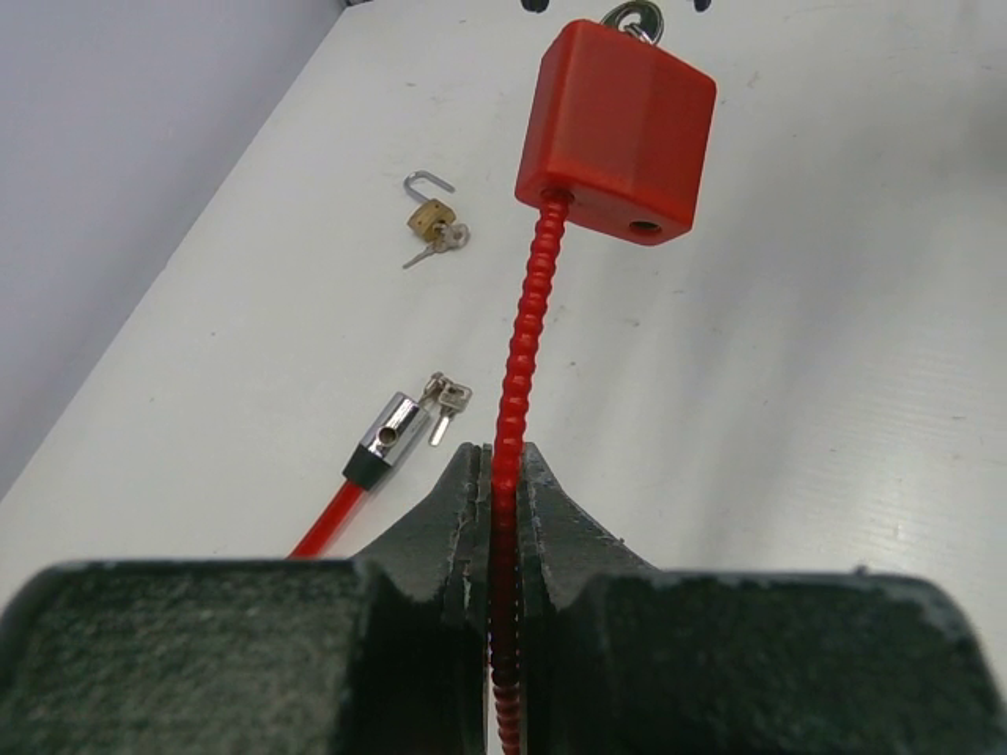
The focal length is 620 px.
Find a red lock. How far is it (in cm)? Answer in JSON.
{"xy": [617, 137], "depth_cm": 11.1}
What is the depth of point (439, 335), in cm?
41.7
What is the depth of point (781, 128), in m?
0.381
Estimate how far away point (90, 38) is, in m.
0.571
